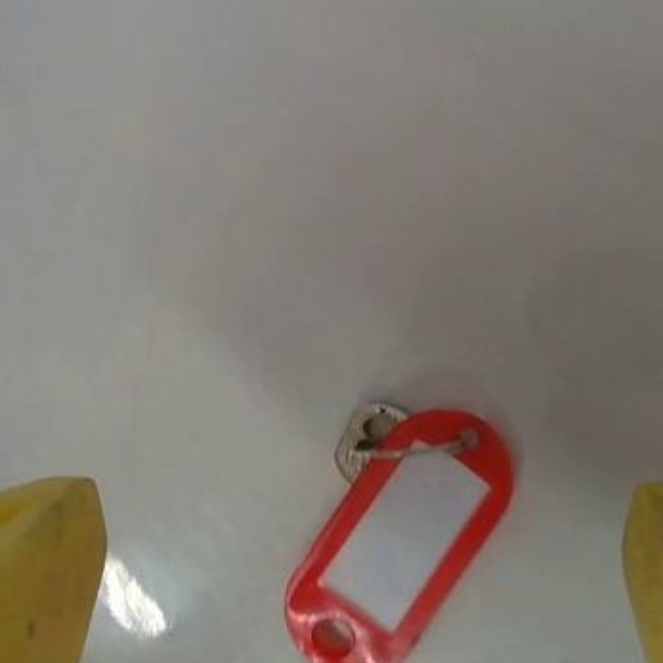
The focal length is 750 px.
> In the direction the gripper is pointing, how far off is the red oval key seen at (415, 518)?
1.8 cm
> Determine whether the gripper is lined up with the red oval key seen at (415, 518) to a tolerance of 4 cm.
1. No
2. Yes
2. Yes
